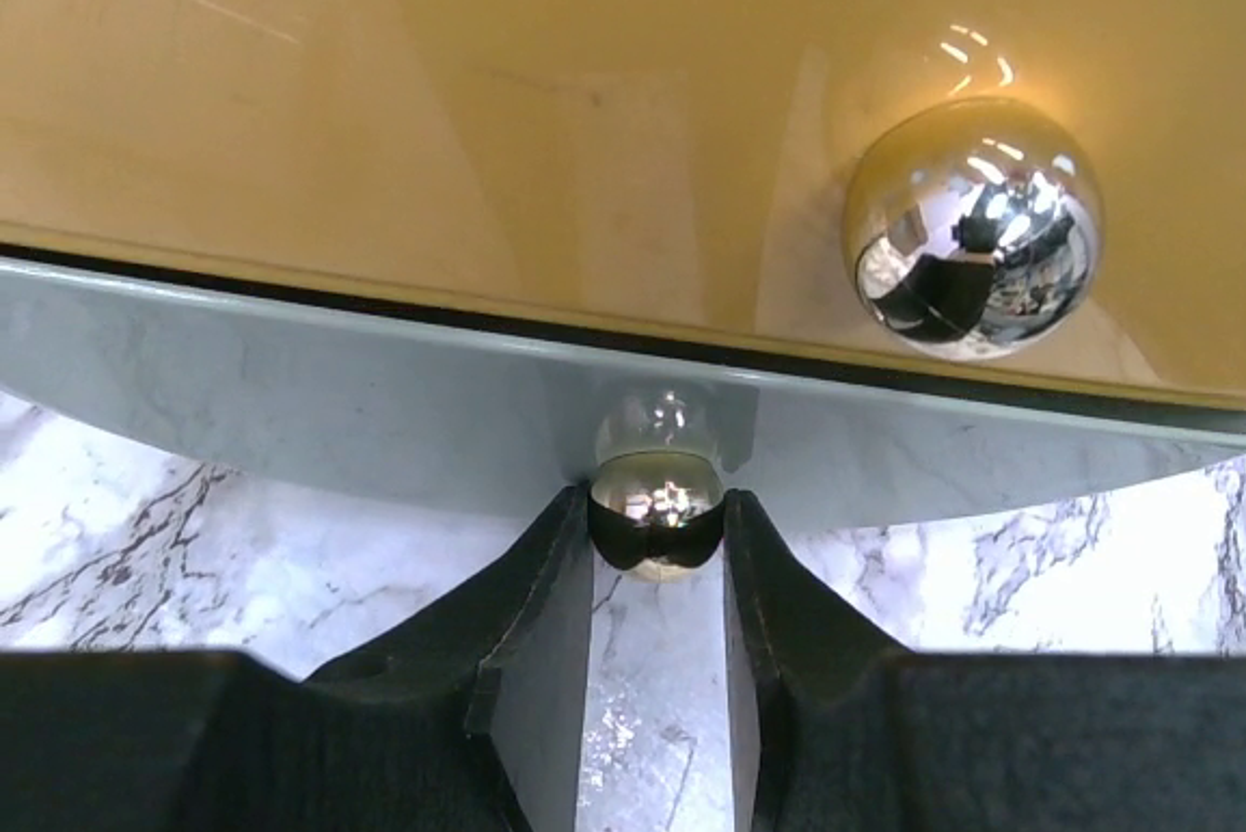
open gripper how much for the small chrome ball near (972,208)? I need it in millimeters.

Approximately 21 mm.

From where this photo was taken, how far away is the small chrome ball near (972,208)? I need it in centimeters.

Approximately 7 cm.

